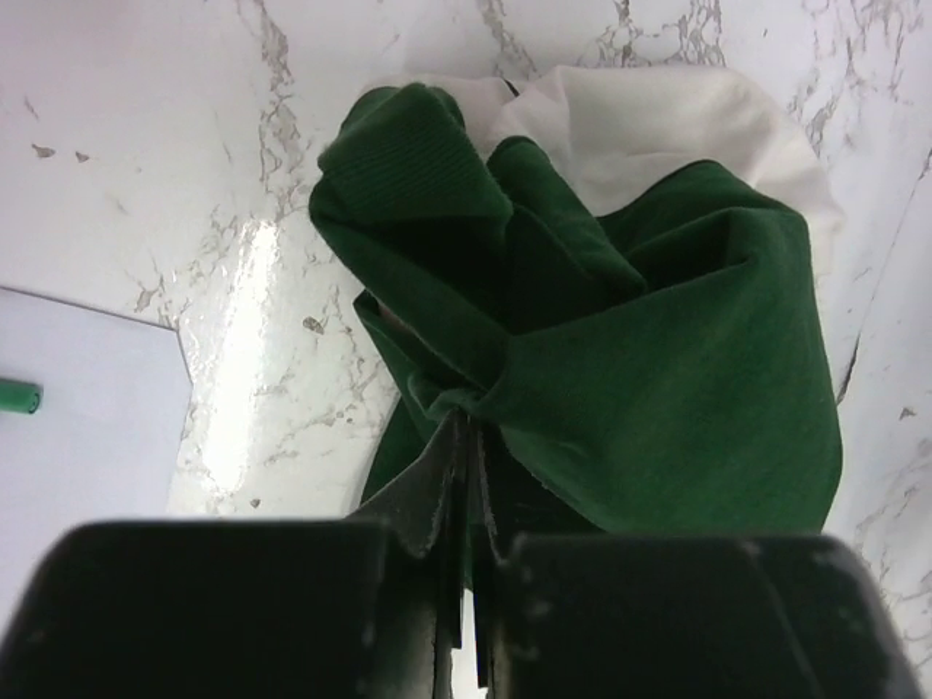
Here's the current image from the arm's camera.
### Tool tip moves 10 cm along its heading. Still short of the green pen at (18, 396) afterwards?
No

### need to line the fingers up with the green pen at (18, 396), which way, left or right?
left

